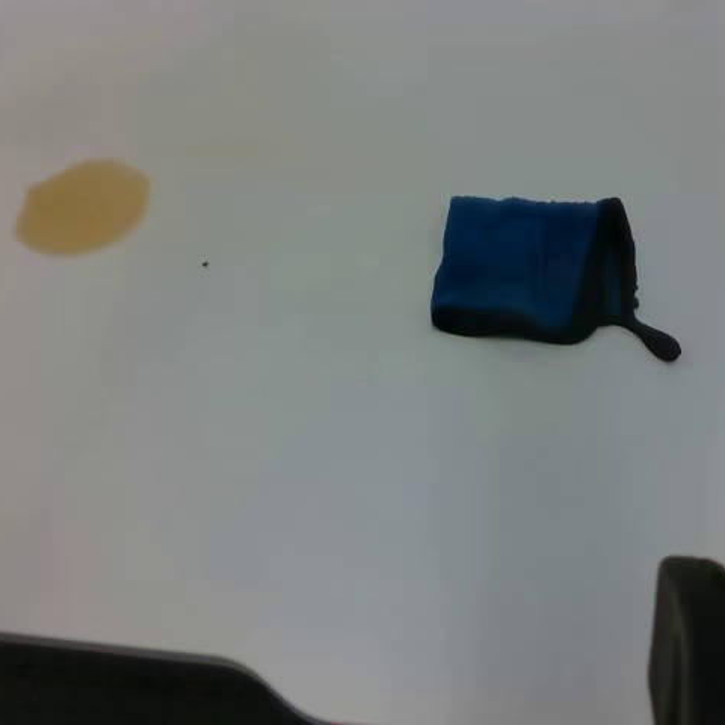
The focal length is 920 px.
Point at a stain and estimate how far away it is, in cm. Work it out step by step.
Pixel: (89, 204)
Edge pixels: (22, 239), (146, 177)
Size in pixels = sqrt((146 - 22)^2 + (239 - 177)^2) = 139 px
Actual size: about 9.0 cm
Depth = focal length * actual size / size in pixels = 920 * 9.0 / 139 = 59.6 cm
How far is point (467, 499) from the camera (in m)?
0.499
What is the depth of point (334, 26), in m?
0.719
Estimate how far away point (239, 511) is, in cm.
49.7
